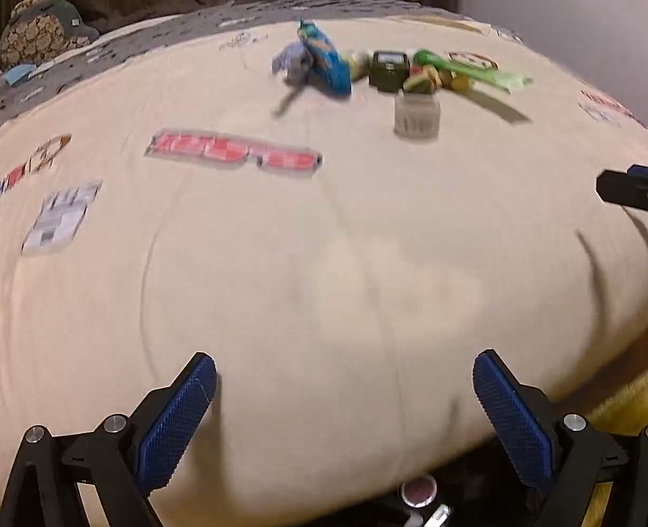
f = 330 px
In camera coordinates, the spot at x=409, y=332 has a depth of 13 cm.
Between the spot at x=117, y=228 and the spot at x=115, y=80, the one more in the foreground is the spot at x=117, y=228.
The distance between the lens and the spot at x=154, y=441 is 7 cm.
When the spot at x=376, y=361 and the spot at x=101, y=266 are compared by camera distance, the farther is the spot at x=101, y=266.
